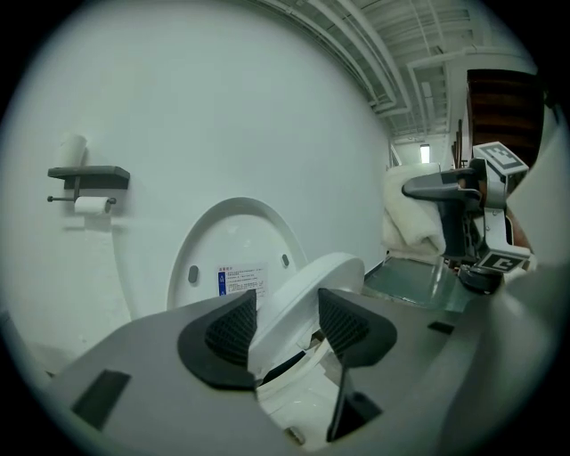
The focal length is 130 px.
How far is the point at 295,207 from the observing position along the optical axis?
0.63 m

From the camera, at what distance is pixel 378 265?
1.65 metres

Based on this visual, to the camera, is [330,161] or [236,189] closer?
[236,189]

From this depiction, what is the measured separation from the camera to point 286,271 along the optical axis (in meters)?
0.42

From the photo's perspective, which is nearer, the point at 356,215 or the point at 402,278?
the point at 356,215

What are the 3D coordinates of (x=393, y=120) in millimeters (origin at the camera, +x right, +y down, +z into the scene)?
(1917, -1902, 1613)

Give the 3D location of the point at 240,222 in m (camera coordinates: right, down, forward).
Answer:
(-0.121, -0.014, 0.347)

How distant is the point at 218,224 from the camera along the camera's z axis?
1.013ft

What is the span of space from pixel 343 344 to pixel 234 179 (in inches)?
20.08

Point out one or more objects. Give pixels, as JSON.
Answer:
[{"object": "toilet seat", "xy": [331, 272]}]

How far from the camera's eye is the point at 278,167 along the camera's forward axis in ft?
1.83

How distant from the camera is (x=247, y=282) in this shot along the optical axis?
1.108ft

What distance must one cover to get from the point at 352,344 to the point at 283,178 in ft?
1.95

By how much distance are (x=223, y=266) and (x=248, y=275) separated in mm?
75

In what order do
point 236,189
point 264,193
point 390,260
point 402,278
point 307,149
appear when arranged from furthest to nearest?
1. point 390,260
2. point 402,278
3. point 307,149
4. point 264,193
5. point 236,189

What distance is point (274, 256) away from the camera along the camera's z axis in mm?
400

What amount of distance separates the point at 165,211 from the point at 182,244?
8.95 inches

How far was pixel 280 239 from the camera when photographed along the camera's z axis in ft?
1.37
